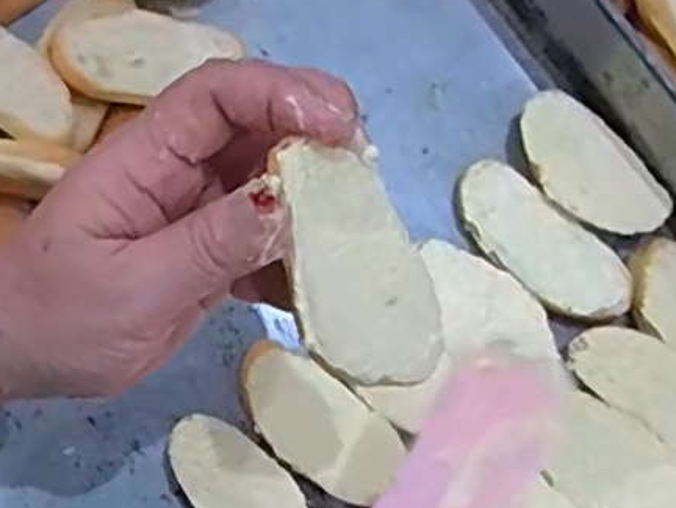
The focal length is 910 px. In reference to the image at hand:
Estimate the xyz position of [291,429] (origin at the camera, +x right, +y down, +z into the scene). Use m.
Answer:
(-0.021, 0.078, 0.403)

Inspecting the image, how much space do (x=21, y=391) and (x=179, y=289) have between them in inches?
2.53

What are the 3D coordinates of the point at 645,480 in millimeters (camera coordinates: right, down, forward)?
(133, 100, 422)

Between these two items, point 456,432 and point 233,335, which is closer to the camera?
point 456,432

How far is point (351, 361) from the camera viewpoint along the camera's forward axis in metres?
0.271

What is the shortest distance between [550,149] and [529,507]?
16.4 cm

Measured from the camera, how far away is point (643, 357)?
1.407 feet

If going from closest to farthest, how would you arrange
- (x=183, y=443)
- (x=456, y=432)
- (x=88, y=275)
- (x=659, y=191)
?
(x=88, y=275) → (x=456, y=432) → (x=183, y=443) → (x=659, y=191)

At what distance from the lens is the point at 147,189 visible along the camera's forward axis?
0.252 m

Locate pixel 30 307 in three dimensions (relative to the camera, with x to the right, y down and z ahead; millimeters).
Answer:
(-86, 15, 247)

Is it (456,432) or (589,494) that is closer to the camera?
(456,432)

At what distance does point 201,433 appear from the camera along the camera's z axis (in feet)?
1.280

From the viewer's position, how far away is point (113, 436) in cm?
40.6

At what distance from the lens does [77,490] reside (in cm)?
39.9

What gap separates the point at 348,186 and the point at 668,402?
0.235m

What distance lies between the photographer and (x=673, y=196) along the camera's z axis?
449mm

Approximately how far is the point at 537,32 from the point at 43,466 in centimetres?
31.3

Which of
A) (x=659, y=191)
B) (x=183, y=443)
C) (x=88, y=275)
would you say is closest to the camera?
(x=88, y=275)

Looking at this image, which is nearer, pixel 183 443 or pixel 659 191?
pixel 183 443

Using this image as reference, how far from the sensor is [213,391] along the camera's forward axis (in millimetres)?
419

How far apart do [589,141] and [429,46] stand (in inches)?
3.59

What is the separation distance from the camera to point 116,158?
24.9cm

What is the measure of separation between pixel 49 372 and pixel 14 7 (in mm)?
255
